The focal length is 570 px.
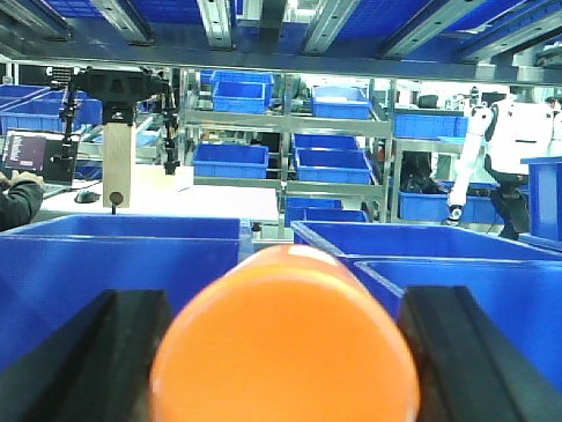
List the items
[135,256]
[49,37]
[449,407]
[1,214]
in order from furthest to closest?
[1,214] > [49,37] > [135,256] > [449,407]

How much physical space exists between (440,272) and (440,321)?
25.00 inches

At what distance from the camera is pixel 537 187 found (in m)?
1.035

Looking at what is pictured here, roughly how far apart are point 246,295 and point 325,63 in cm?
95.6

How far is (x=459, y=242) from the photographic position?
41.08 inches

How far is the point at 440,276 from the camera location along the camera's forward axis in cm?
72.7

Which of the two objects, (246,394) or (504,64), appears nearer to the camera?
(246,394)

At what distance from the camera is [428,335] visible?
10.0 cm

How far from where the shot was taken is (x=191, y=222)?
102.5 cm

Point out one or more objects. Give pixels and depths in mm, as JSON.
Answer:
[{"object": "large orange cylinder", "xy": [287, 355], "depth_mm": 94}]

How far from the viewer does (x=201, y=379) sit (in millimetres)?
96

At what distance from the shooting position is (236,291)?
9.6 centimetres

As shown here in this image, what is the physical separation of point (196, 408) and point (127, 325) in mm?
22

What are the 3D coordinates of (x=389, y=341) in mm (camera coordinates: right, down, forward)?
(17, 21, 95)

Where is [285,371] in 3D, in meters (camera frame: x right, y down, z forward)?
(0.000, 0.025, 0.094)

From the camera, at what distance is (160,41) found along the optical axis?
0.942m

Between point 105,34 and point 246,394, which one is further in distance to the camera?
point 105,34
